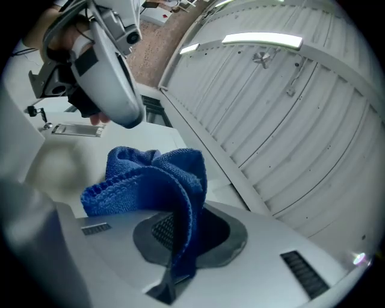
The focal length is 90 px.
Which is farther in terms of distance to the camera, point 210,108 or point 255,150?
point 210,108

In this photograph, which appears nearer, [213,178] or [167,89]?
[213,178]

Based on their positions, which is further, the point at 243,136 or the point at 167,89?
the point at 167,89

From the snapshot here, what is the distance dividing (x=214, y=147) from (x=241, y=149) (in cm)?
37.5

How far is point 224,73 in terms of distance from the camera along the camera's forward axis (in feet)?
4.42

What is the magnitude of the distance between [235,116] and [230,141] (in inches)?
15.03

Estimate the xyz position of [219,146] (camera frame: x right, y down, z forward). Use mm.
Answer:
(405, -119, 1388)

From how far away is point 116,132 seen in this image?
13.4 cm

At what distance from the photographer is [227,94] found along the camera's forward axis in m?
1.31

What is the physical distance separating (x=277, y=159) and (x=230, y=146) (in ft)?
2.08

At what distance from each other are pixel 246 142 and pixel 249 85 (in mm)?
853

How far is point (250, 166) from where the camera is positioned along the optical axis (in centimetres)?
101.6

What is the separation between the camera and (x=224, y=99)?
1354 millimetres

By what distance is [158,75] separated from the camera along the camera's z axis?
3.24 metres

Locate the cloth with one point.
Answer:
(150, 180)

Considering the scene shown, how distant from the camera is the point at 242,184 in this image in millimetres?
935

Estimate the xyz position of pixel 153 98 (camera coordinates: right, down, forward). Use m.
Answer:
(-1.664, -2.332, 3.229)

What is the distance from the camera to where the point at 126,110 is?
0.06 metres
